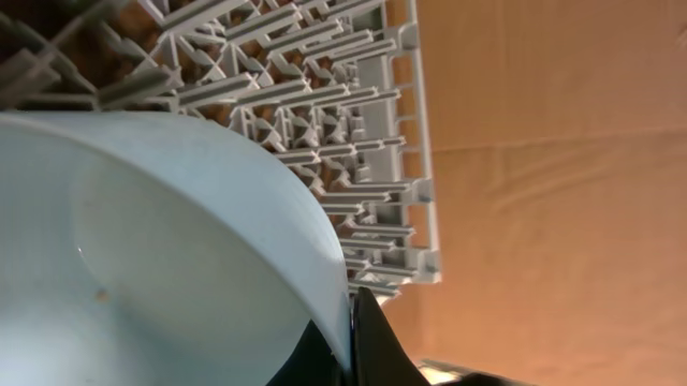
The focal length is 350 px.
Tell me the distance between the camera and the surface at <349, 226>. (in cm)
44.6 cm

Tell me the distance between the camera and the surface at <98, 147>. (in cm)
6.3 cm

Tell me the distance between the camera and the surface at <640, 33>. (in cm)
43.0 cm

Tell me the distance between the camera and the surface at <407, 321>. (in cm)
63.7 cm

Tell me the distance between the camera and the surface at <140, 318>. (in cm)
13.8 cm

Tell me the distance between the camera and the surface at <252, 40>. (in cm)
31.5 cm

Camera-to-surface at <661, 143> range? (in cm)
43.4 cm

